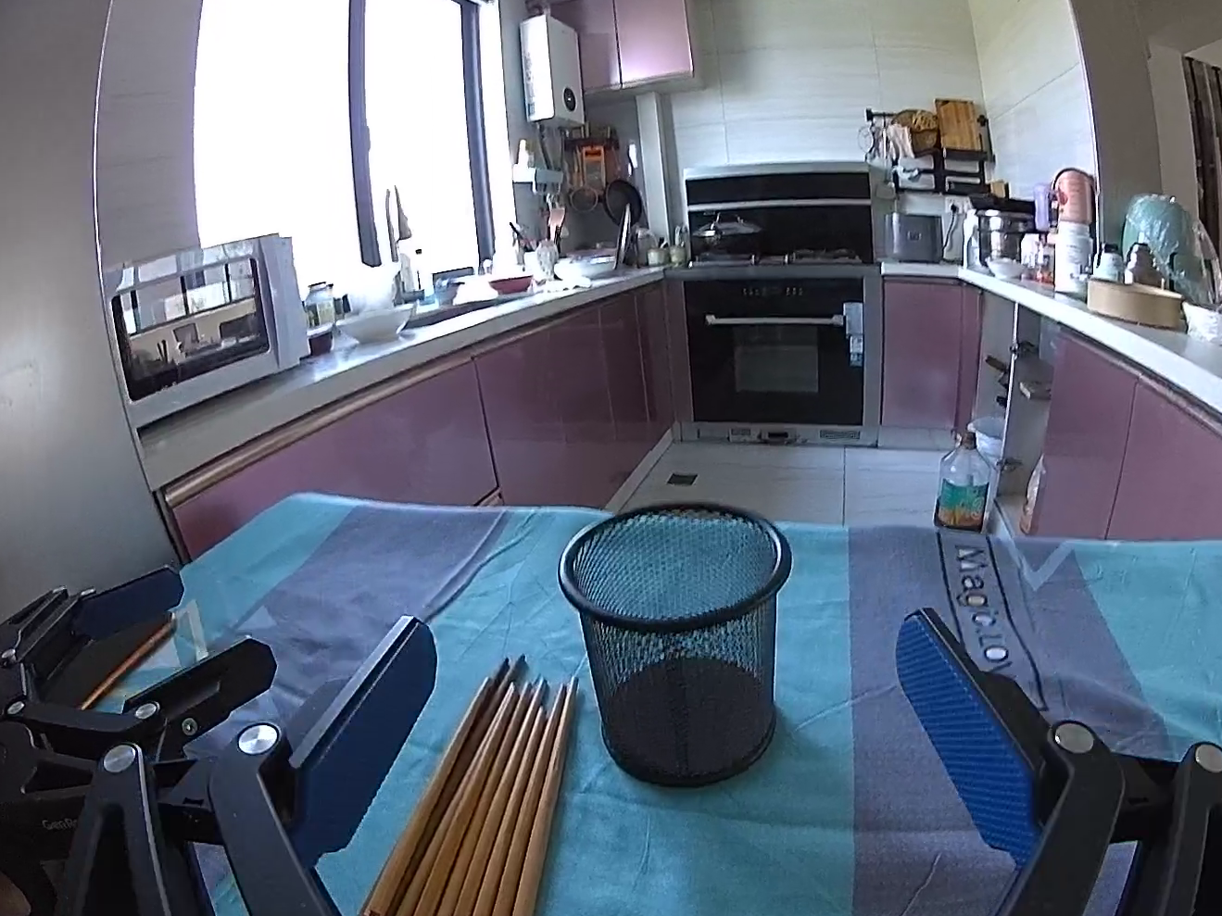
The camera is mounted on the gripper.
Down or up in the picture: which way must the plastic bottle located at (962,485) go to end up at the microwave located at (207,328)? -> up
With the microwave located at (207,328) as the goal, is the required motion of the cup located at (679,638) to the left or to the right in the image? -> left
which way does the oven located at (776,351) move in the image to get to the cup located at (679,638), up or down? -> down
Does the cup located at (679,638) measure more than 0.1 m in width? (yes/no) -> no
